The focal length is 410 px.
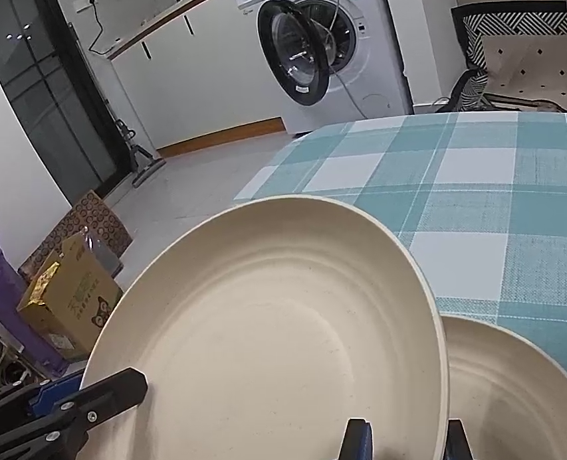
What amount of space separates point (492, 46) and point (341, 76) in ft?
2.56

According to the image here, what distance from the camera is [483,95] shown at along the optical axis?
161.7 centimetres

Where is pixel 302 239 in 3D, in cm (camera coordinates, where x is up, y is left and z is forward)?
(-0.4, -0.8, 17.5)

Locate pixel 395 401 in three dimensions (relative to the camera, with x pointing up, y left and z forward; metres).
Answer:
(-0.054, -0.035, 0.118)

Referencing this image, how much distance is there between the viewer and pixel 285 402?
0.459ft

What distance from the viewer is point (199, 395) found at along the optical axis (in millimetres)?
162

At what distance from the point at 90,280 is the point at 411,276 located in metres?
1.44

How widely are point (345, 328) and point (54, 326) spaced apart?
1.34 meters

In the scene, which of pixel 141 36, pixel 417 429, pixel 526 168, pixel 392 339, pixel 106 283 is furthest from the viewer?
pixel 141 36

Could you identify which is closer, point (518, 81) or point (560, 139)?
point (560, 139)

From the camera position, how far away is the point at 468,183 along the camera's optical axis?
0.36 m

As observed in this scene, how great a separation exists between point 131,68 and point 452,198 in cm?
254.0

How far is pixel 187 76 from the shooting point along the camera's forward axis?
2.20 meters

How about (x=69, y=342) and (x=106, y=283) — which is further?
(x=106, y=283)

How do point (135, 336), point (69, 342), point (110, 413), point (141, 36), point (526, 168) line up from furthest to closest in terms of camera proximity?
point (141, 36)
point (69, 342)
point (526, 168)
point (135, 336)
point (110, 413)

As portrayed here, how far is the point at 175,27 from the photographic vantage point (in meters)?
2.00

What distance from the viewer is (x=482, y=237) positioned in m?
0.29

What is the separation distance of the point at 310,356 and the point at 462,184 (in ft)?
0.92

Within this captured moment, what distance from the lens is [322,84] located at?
4.801 feet

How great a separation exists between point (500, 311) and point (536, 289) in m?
0.03

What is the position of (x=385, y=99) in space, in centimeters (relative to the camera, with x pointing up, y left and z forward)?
(55.4, -38.3, 159.6)

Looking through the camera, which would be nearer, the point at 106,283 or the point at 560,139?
the point at 560,139

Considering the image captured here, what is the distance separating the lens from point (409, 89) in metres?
1.56
